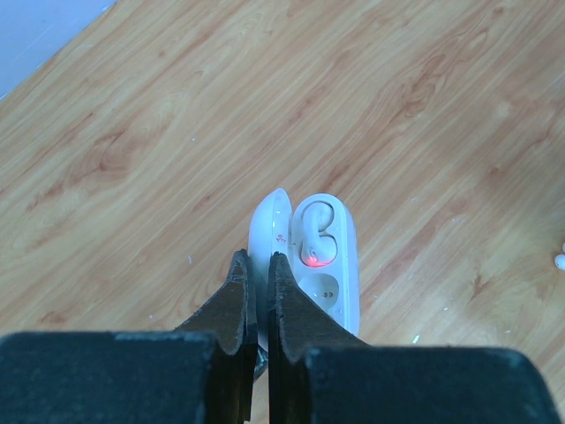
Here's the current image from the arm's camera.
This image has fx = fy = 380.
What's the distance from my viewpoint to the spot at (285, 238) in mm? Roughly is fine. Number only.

143

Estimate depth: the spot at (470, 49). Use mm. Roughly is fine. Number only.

406

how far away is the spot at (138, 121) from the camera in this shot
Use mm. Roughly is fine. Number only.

406

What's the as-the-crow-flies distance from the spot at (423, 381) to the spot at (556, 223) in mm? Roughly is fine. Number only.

404

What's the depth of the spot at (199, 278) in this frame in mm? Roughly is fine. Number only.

362

